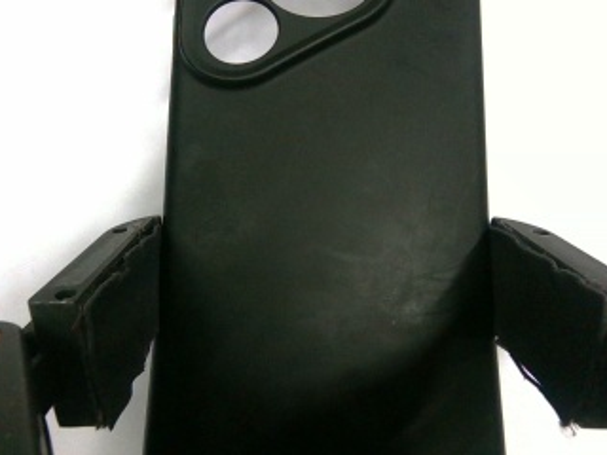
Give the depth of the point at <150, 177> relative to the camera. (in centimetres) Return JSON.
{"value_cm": 14.6}
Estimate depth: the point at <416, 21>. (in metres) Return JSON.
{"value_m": 0.114}
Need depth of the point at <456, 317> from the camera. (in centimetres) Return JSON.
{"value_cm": 9.5}
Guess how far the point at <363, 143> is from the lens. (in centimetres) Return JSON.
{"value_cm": 10.5}
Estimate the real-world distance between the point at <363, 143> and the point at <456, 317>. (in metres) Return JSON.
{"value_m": 0.047}
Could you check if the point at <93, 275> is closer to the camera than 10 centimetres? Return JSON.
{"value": true}
